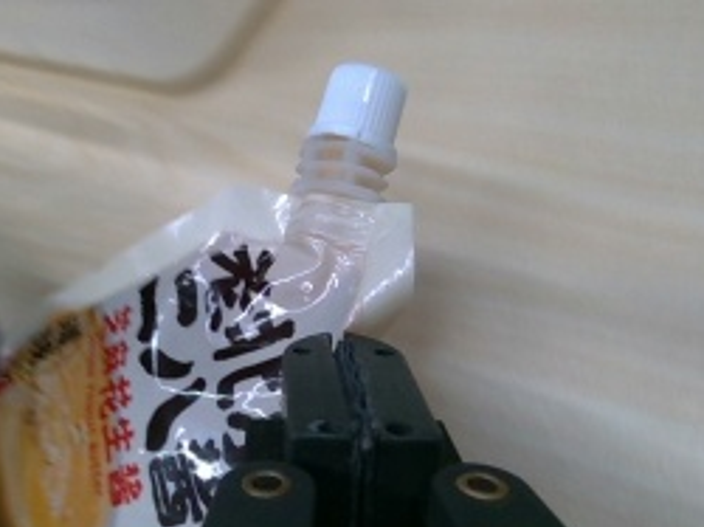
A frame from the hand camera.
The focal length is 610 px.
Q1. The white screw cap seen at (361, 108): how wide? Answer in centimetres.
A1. 1.3 cm

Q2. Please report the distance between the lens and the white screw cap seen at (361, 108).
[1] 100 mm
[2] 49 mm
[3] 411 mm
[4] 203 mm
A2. [1]

